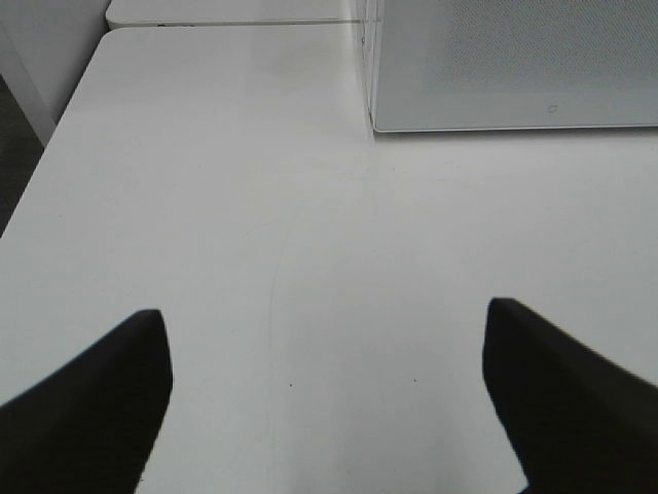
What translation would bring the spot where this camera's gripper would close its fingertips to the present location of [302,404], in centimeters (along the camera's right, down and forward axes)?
(-1.7, 9.4, 23.4)

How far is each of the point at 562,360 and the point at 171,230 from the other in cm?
41.4

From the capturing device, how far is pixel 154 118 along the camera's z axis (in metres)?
0.566

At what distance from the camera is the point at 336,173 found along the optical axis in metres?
0.505

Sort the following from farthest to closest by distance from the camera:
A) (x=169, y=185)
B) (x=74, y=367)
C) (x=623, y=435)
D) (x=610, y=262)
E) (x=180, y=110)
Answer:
(x=180, y=110) → (x=169, y=185) → (x=610, y=262) → (x=74, y=367) → (x=623, y=435)

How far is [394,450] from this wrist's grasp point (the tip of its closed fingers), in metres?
0.247

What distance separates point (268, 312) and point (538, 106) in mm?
322

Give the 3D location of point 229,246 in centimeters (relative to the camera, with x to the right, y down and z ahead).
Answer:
(-8.6, 1.9, 44.7)

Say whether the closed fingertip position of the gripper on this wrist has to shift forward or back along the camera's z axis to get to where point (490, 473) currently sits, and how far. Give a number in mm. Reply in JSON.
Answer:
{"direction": "forward", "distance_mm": 204}

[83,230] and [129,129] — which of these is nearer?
[83,230]

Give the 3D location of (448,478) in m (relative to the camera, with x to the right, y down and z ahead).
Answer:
(0.077, 0.160, 0.324)

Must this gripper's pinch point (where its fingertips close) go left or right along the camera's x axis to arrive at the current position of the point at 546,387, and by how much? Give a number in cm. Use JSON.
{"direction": "right", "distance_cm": 4.0}

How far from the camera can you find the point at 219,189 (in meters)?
0.493

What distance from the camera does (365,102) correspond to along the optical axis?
575 mm

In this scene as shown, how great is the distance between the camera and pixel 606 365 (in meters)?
0.087

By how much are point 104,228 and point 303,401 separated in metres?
0.245

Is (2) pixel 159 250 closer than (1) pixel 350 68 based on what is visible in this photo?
Yes

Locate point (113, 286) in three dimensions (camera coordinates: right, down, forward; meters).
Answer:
(-0.176, 0.051, 0.421)

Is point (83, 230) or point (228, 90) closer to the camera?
point (83, 230)

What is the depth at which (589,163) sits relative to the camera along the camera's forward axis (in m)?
0.503

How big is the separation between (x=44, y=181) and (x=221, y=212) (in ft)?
0.600

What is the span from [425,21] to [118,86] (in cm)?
37.9

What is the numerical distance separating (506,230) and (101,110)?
45.1 centimetres

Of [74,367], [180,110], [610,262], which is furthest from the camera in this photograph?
[180,110]

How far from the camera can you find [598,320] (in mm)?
392

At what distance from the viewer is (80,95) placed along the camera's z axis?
0.594 m

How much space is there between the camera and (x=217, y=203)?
48.2cm
